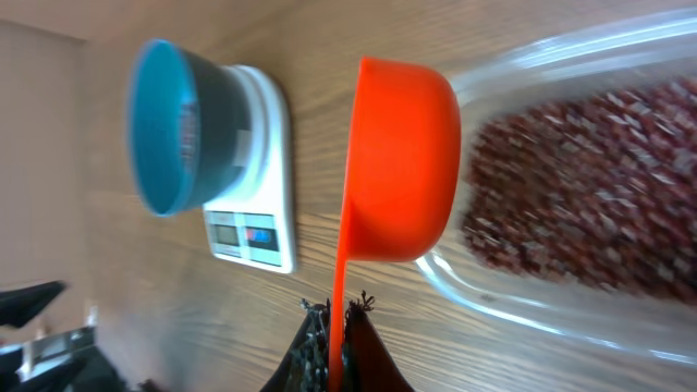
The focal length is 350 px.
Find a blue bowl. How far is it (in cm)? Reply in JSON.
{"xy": [182, 123], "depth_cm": 41.6}
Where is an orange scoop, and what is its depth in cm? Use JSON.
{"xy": [403, 159], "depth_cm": 9.8}
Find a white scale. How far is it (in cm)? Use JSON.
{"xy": [247, 216], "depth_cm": 38.5}
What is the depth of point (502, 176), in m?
0.196
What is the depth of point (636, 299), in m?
0.186
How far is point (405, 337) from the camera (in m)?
0.281
